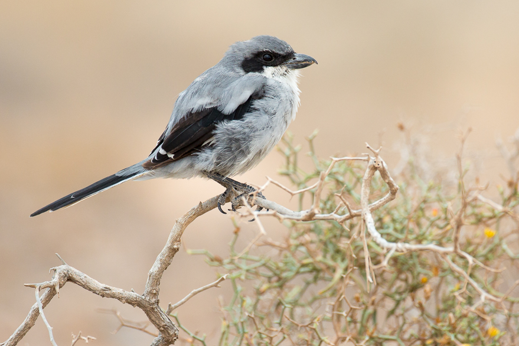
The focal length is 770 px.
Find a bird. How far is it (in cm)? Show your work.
Location: (221, 120)
Edges: (30, 216), (310, 56)
Apparent span = sqrt((310 - 30)^2 + (216 - 56)^2) = 322 px
Real span: about 24.0 cm
Depth = focal length * real span / apparent span = 770 * 24.0 / 322 = 57.4 cm
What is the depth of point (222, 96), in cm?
57.1
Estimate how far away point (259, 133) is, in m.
0.560
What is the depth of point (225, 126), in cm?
56.3
